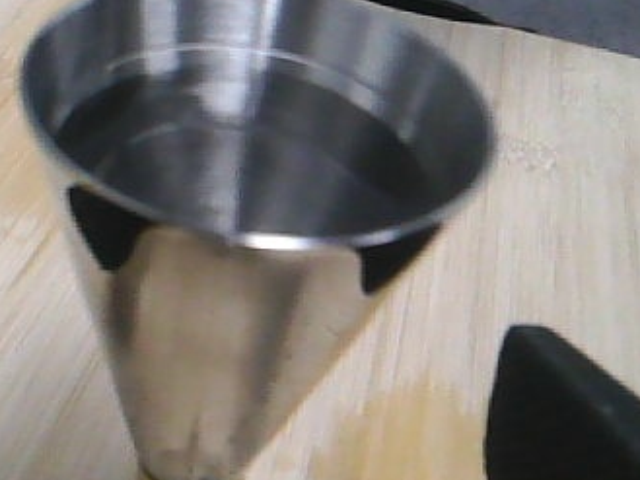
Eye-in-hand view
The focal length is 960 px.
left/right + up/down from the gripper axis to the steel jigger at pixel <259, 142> right: 0.6 centimetres and up: 2.7 centimetres
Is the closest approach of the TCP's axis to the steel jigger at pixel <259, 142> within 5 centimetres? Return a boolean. true
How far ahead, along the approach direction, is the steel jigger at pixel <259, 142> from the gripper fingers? 1.1 centimetres
